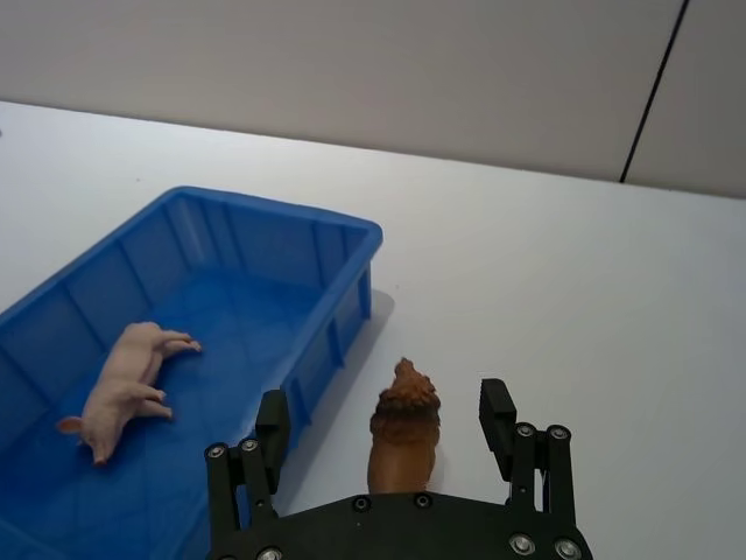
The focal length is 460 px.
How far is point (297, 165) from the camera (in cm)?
51.6
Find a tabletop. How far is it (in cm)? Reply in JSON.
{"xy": [560, 292], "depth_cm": 35.6}
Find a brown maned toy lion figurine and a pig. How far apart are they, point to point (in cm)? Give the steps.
Brown maned toy lion figurine: pixel (405, 425), depth ≈ 21.5 cm
Pig: pixel (122, 378), depth ≈ 27.3 cm
Difference in the image plane ≈ 16.5 cm
Depth difference = 27.3 - 21.5 = 5.8 cm
Straight-line distance = √(difference in the image plane² + depth difference²) = √(16.5² + 5.8²) = 17.5 cm
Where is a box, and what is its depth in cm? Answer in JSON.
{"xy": [338, 223], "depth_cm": 31.3}
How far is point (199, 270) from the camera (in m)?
0.382
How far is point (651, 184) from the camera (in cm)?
46.5
